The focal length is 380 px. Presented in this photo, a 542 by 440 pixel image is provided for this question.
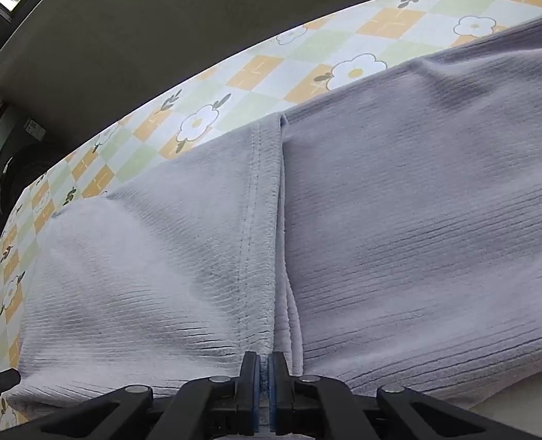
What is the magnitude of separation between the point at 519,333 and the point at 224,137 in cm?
24.1

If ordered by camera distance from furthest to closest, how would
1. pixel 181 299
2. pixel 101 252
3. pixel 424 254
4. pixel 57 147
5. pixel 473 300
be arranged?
pixel 57 147 > pixel 101 252 > pixel 181 299 > pixel 424 254 > pixel 473 300

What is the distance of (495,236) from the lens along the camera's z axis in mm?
165

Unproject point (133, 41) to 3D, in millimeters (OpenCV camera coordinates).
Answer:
(-416, -566, 1045)

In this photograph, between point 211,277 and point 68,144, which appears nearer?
point 211,277

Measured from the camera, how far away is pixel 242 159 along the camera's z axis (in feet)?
0.866

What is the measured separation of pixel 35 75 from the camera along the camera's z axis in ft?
3.717

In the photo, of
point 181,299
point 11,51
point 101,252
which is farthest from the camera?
point 11,51

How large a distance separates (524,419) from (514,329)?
51mm

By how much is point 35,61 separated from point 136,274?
50.28 inches

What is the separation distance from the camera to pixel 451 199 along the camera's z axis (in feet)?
0.625

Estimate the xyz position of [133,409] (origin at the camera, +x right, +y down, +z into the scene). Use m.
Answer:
(-0.031, 0.042, 0.074)

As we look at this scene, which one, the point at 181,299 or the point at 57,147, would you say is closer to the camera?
the point at 181,299

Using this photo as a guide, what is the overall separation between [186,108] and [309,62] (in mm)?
164

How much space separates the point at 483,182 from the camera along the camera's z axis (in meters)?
0.186

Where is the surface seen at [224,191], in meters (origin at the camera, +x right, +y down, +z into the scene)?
(-0.031, -0.020, 0.253)

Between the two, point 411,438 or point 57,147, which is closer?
point 411,438

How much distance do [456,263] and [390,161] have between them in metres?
0.082

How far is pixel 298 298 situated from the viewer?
210mm

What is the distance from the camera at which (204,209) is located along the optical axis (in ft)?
0.822

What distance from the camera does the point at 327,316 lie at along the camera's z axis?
193 millimetres

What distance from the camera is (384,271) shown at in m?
0.190

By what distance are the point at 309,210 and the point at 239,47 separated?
3.188 feet
